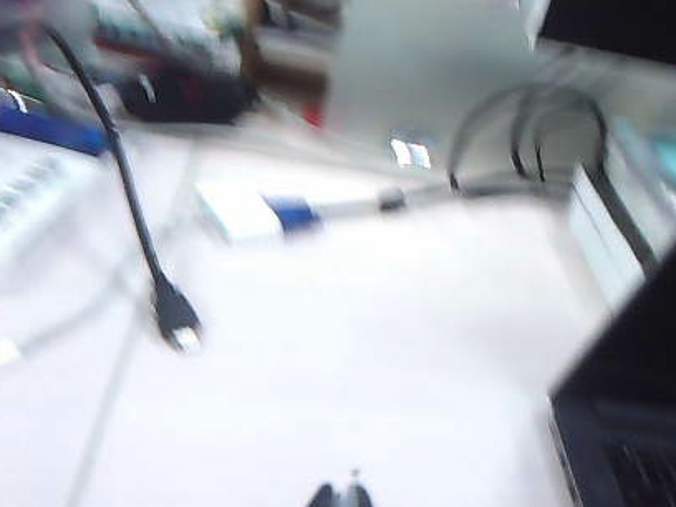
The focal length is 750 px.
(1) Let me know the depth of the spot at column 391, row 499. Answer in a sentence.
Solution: Along the camera's viewing axis, the spot at column 391, row 499 is 0.367 m out.
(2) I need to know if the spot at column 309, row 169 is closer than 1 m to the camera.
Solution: yes
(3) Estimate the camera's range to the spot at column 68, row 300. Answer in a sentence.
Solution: The distance between the lens and the spot at column 68, row 300 is 0.443 m.
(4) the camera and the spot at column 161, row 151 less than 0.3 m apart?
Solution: no
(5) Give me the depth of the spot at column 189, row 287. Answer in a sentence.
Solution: In camera coordinates, the spot at column 189, row 287 has a depth of 0.474 m.
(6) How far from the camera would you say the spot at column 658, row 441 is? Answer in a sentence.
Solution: In this image, the depth of the spot at column 658, row 441 is roughly 0.411 m.
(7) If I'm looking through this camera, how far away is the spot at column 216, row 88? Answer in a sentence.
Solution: Seen from the camera, the spot at column 216, row 88 lies at a depth of 0.651 m.
